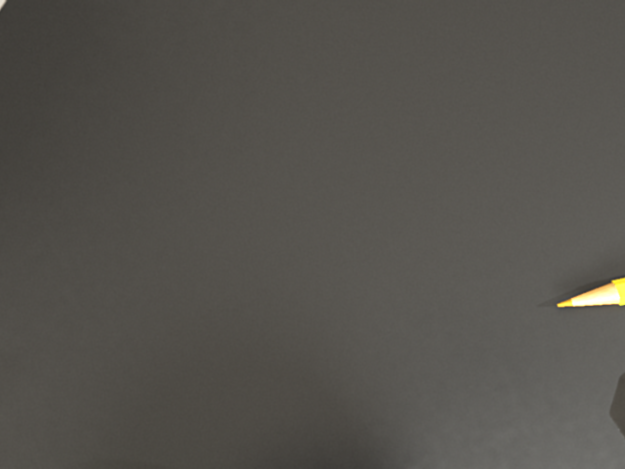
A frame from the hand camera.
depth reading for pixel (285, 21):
322 millimeters
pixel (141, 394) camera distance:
291 millimeters
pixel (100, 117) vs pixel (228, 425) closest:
pixel (228, 425)
